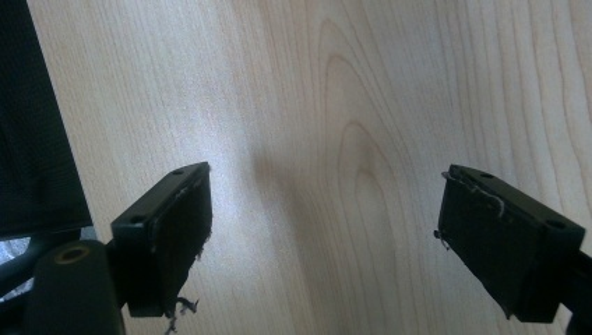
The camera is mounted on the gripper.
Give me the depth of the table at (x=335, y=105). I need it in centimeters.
Close to 13.3 centimeters.
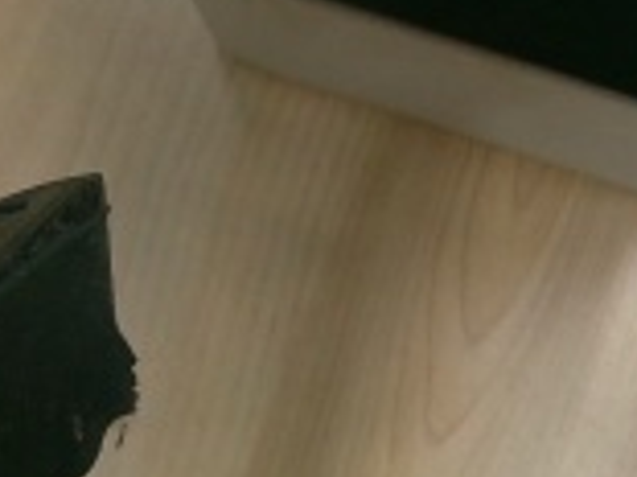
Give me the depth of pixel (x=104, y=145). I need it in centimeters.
Close to 25.7 centimeters.
